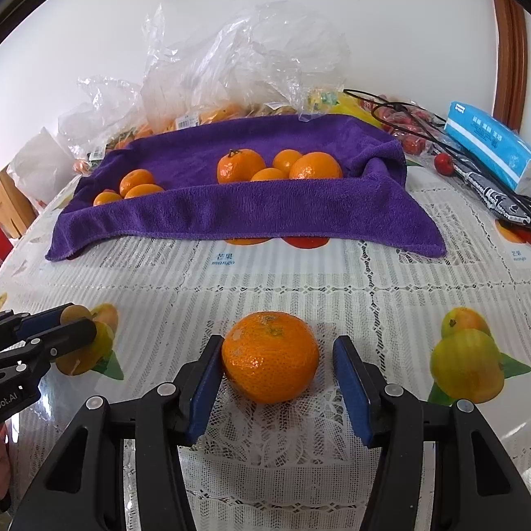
Horizontally in the photo, is the path from the small fruit at (139, 176) to the large round orange mandarin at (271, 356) to the right or to the left?
right
In the wrist camera's frame, what's the left/right, up/down and forward/back translation from the towel at (368, 204) to the small fruit at (139, 176)? Measure in meters. No need to be exact.
0.21 metres to the left, 0.06 metres up and 0.06 metres forward
Is the large round orange mandarin too wide for a 0.1 metres grip? Return a boolean.
false
Ignoring horizontal offset, is the large round orange mandarin down or up from the small fruit at (139, 176) in the frame?
down
which direction in depth does the large round orange mandarin travel to get to the small fruit at (139, 176): farther from the camera or closer to it?
farther
